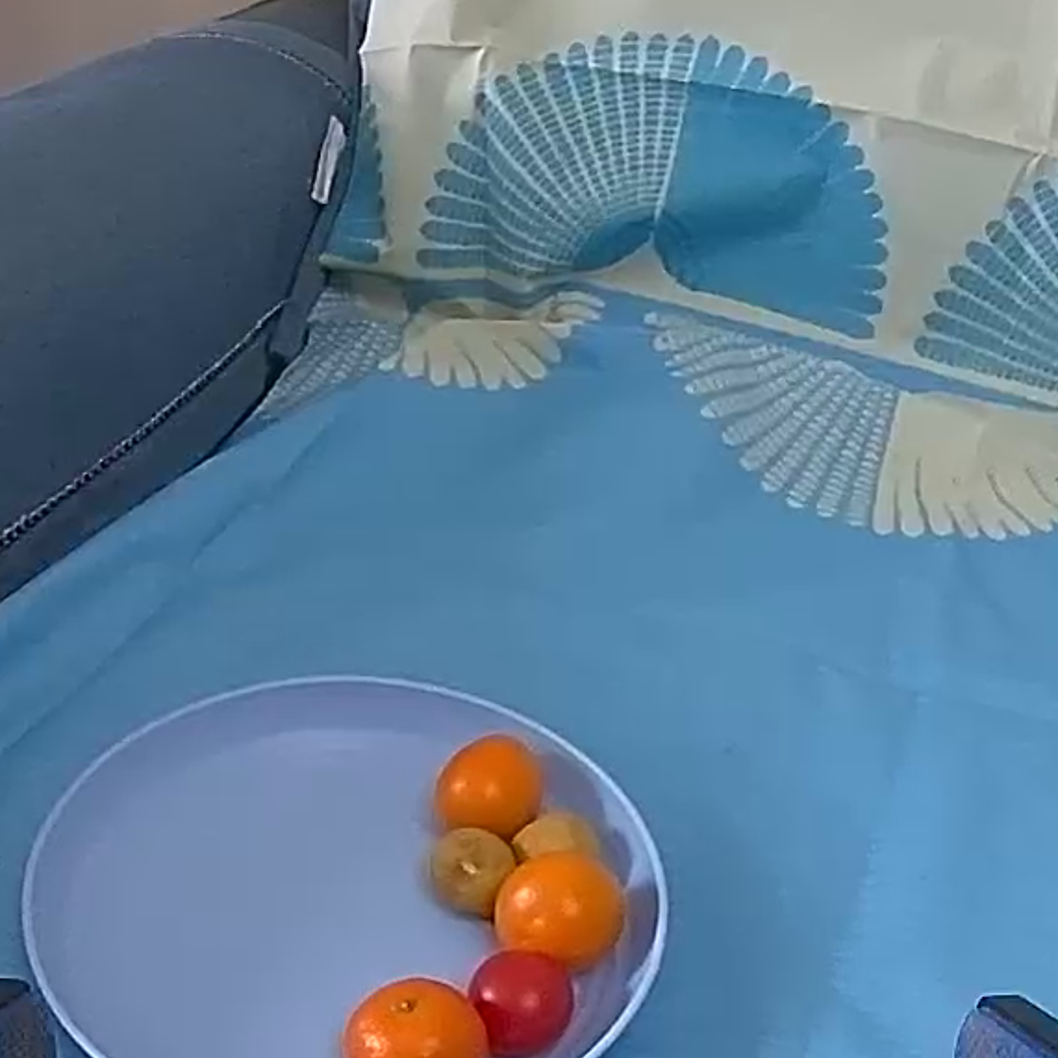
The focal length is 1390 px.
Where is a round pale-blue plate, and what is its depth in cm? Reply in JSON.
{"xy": [228, 882], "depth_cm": 42.9}
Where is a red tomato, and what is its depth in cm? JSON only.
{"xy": [517, 990], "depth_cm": 37.9}
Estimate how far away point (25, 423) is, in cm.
53.3
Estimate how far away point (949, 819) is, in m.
0.47
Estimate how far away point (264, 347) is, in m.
0.72
